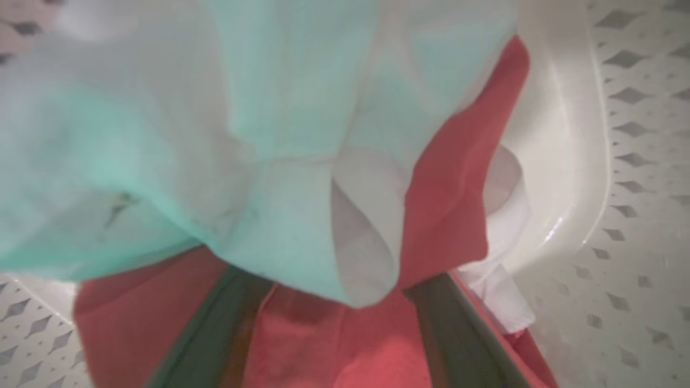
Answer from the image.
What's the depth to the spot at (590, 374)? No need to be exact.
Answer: 17 centimetres
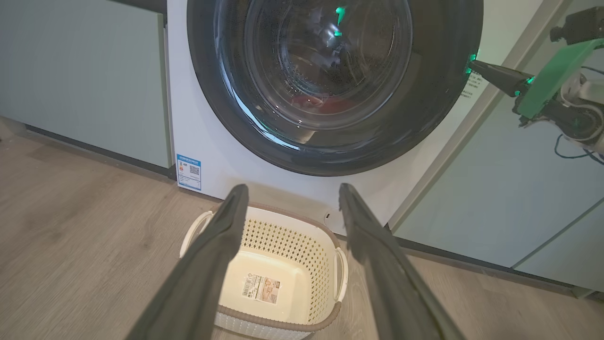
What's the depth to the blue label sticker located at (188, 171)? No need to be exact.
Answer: 63 centimetres
